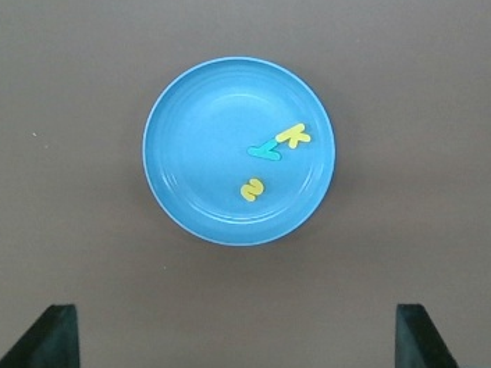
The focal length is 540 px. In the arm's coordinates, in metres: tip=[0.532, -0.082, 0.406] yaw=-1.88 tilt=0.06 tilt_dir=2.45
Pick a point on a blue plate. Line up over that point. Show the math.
Blue plate: at (207, 135)
Spot straight below the gripper: (272, 116)
Gap right in the picture ≈ -0.068 m
Gap up in the picture ≈ -0.018 m
Picture right, in the arm's axes = (cos(yaw), sin(yaw)) = (cos(-1.88), sin(-1.88)) = (-0.304, -0.953)
Picture up, in the arm's axes = (-sin(yaw), cos(yaw)) = (0.953, -0.304)
Move = gap right * picture right + gap up * picture up = -0.068 * (-0.304, -0.953) + (-0.018) * (0.953, -0.304) = (0.004, 0.070) m
Target = tip + move = (0.532, -0.082) + (0.004, 0.070) = (0.536, -0.012) m
Length of the move = sqrt(0.004^2 + 0.070^2) = 0.070 m
Lined up to begin with (within 0.02 m)? 0.070 >= 0.02, so no
